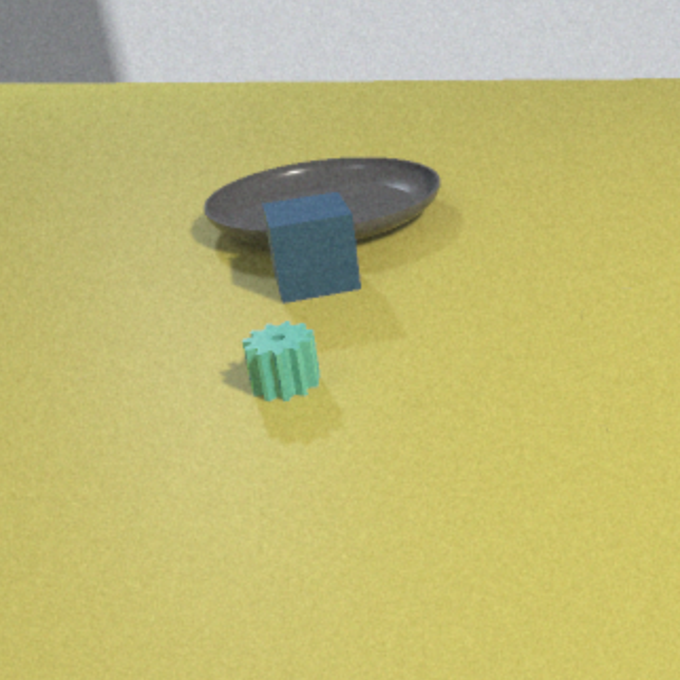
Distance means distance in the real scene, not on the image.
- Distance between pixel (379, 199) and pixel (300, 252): 14 centimetres
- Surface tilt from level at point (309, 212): 2 deg
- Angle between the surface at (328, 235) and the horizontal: 90 deg
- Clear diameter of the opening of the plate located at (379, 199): 15 centimetres
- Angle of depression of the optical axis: 27 deg
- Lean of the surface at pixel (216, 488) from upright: 90 deg
